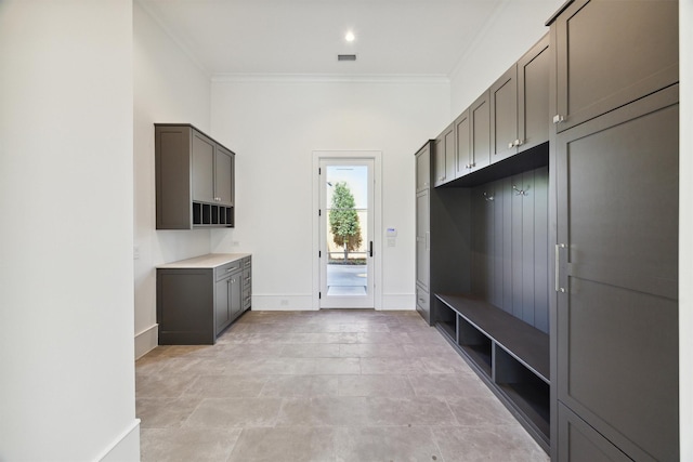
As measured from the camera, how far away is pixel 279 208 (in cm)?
487

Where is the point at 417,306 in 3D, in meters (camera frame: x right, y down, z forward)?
(1.13, 1.21, 4.77)

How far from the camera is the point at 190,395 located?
95.5 inches

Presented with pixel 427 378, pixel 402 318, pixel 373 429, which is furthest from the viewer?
pixel 402 318

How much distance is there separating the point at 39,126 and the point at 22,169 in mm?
188

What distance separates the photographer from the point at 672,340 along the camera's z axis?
40.1 inches

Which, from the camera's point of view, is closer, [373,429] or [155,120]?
[373,429]

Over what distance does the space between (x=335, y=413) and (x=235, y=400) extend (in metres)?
0.80

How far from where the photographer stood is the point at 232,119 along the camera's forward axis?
15.9 feet

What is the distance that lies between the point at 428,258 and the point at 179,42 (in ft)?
14.3

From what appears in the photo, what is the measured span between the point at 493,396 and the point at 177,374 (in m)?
2.76

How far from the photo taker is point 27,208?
1168 mm

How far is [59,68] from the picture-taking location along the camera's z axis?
4.15 ft

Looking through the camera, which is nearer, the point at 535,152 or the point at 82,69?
the point at 82,69

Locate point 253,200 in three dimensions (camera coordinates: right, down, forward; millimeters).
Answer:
(-1502, -492, 4859)

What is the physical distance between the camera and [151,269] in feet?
10.9

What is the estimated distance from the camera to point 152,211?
3357 mm

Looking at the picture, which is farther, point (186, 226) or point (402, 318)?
point (402, 318)

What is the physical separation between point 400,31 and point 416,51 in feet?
1.76

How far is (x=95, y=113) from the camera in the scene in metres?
1.41

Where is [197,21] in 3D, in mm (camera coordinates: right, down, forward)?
(-1743, -2460, 3508)

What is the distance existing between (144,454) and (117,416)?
477mm

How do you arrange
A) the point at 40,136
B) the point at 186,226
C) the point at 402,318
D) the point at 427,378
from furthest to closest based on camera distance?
the point at 402,318 → the point at 186,226 → the point at 427,378 → the point at 40,136
